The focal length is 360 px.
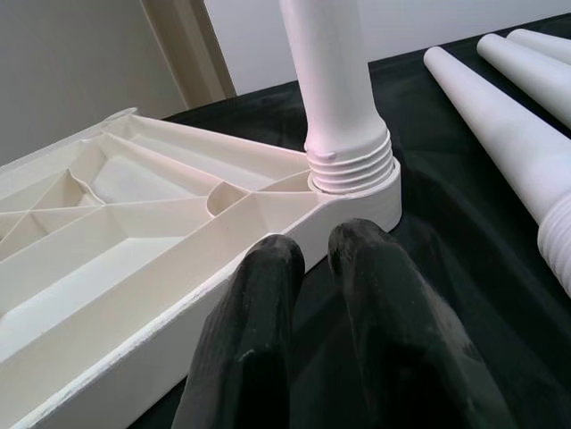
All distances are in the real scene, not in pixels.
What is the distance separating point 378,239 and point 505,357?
0.07 m

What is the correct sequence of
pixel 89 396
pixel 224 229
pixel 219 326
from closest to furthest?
pixel 219 326 < pixel 89 396 < pixel 224 229

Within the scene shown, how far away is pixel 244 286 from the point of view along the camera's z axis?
69 mm

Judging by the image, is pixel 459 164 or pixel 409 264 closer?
pixel 409 264

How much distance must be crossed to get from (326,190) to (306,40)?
0.06 m

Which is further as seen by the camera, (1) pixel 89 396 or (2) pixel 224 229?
(2) pixel 224 229

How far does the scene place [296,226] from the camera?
0.518 ft

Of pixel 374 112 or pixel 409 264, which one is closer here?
pixel 409 264

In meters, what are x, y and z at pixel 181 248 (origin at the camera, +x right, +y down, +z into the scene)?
(-0.049, 0.018, 0.170)

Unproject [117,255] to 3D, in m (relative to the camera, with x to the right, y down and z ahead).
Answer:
(-0.105, 0.028, 0.226)

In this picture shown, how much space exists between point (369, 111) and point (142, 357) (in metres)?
0.13

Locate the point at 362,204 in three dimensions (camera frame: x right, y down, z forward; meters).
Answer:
(0.035, -0.003, 0.164)

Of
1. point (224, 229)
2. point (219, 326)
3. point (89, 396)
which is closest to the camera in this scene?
point (219, 326)

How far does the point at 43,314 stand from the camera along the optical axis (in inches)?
7.82

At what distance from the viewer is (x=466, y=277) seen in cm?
14.4

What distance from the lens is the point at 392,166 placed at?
0.553ft

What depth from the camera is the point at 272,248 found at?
0.277 ft

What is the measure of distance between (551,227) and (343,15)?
0.11 meters

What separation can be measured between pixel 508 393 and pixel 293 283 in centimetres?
8.1

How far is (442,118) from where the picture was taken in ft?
0.89

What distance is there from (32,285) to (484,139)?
0.893 feet

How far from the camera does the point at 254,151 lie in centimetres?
24.2

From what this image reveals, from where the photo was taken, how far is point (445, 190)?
0.19 metres
